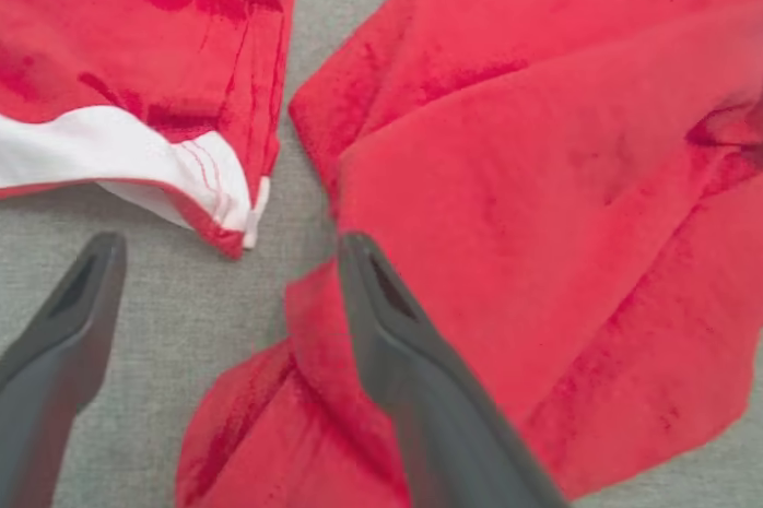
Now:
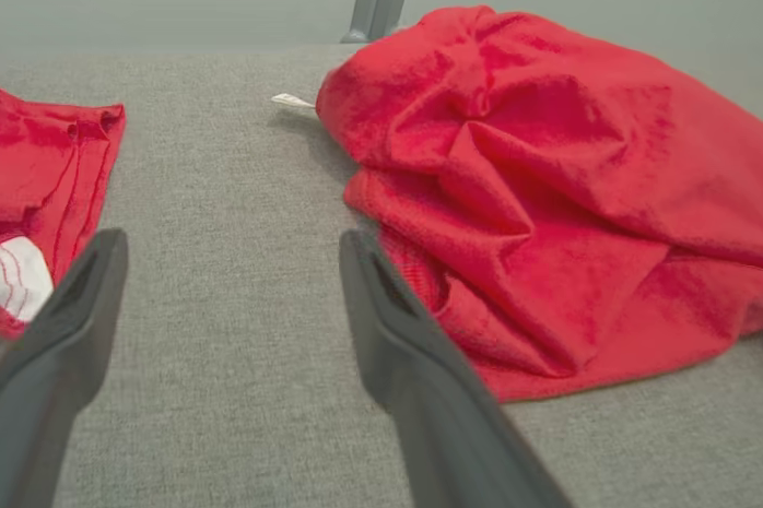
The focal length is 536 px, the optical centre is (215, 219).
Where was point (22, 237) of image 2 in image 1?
[213, 132]
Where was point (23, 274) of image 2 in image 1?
[221, 177]
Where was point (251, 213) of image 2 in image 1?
hidden
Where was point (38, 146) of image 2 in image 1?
[208, 14]
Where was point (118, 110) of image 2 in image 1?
out of view
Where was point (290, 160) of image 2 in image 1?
hidden
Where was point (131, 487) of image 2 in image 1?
hidden
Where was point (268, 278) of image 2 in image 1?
hidden
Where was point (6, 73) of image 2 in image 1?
out of view
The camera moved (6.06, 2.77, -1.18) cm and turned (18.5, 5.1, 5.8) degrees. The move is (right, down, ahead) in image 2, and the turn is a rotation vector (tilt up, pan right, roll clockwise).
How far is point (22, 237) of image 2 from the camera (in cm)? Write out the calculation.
In image 1: (213, 132)
Lens distortion: small
With the camera's turn undone = (213, 132) rotated by (-18.5, -5.1, -5.8) degrees = (165, 310)
Shift in x = 165 - 22 = 143 px
Pixels from centre = 165 - 215 = -50 px
Depth = (focal length × move right - pixels from centre × move ahead) / shift = (536 × 6.06 - (-50) × (-1.18)) / 143 = (3248.16 - 59) / 143 = 3189.16 / 143 = 22.3 cm
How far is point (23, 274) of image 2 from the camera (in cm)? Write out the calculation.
In image 1: (221, 177)
Lens distortion: small
With the camera's turn undone = (221, 177) rotated by (-18.5, -5.1, -5.8) degrees = (177, 355)
Shift in x = 177 - 23 = 154 px
Pixels from centre = 177 - 215 = -38 px
Depth = (focal length × move right - pixels from centre × move ahead) / shift = (536 × 6.06 - (-38) × (-1.18)) / 154 = (3248.16 - 44.84) / 154 = 3203.32 / 154 = 20.8 cm
